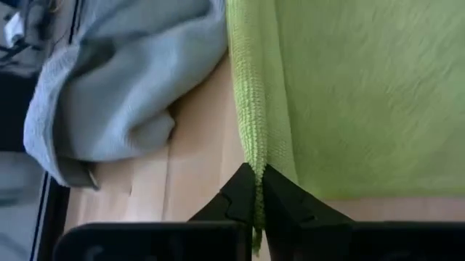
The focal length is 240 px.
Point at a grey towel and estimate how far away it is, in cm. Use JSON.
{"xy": [147, 49], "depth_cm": 16.7}
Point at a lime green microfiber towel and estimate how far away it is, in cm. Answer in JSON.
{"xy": [349, 64], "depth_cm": 12.4}
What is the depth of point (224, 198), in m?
0.071
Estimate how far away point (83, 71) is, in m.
0.172
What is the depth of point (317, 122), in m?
0.128
